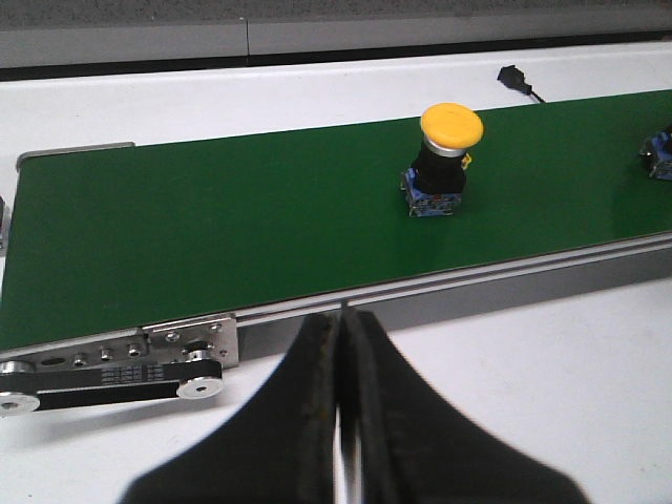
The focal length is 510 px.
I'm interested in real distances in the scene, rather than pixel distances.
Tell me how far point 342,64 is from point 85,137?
27.7 centimetres

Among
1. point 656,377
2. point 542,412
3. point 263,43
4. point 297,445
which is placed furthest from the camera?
point 263,43

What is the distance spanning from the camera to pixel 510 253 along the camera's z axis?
34.5 centimetres

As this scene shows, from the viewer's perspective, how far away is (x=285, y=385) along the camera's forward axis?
0.281 feet

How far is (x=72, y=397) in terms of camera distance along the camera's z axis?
28.3cm

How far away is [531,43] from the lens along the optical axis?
2.077ft

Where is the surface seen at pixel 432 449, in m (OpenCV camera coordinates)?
(0.012, 0.028, 0.065)

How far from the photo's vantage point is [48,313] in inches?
11.49

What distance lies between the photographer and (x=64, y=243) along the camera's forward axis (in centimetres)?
32.2

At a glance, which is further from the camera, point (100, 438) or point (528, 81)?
point (528, 81)

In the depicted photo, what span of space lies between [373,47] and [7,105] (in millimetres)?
376

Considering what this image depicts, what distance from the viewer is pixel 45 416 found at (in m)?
0.322

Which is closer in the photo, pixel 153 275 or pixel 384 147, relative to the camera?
pixel 153 275

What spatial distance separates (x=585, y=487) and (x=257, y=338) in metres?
0.231

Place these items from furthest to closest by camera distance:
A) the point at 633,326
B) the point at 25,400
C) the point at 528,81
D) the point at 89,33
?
the point at 528,81 → the point at 89,33 → the point at 633,326 → the point at 25,400

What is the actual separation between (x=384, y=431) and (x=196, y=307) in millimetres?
248

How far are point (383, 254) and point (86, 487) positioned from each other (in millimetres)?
223

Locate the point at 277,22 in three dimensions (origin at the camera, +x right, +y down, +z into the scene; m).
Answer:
(-0.061, -0.212, 0.532)

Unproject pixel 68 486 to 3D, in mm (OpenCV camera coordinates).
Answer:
(-154, 149, 299)

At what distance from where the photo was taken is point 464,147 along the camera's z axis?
30.3 cm

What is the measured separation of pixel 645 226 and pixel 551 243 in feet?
0.249

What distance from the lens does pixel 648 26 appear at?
661 mm

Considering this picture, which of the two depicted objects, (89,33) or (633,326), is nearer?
(633,326)
